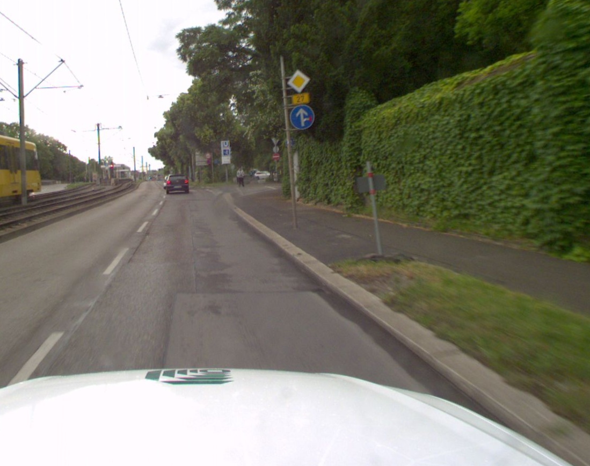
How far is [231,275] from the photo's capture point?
813cm

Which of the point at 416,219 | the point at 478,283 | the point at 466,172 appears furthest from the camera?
the point at 416,219

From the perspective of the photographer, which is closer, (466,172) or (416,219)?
(466,172)

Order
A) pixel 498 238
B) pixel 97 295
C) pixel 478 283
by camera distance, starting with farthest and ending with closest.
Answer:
pixel 498 238 → pixel 97 295 → pixel 478 283

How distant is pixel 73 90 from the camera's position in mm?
23893

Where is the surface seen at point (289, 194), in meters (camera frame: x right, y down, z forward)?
(-0.44, -1.74, 23.94)

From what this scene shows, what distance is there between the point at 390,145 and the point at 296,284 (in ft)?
23.5

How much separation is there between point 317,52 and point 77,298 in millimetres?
11962

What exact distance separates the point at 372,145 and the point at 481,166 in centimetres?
482

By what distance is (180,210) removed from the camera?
854 inches

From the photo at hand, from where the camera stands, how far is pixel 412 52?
675 inches

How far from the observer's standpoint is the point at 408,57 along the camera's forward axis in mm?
17012

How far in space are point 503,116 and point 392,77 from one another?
6.36m

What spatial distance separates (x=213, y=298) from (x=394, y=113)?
8.26 m

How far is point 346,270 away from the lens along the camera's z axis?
7748 mm

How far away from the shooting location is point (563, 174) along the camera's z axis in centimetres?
790

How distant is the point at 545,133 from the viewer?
318 inches

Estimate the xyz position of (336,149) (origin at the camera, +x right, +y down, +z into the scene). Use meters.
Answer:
(1.24, -2.74, 17.66)

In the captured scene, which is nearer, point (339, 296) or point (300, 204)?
point (339, 296)

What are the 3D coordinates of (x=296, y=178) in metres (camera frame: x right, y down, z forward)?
(-0.09, -2.27, 22.24)

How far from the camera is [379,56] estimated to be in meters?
15.3

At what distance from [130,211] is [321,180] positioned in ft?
26.5

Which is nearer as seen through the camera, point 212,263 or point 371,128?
point 212,263
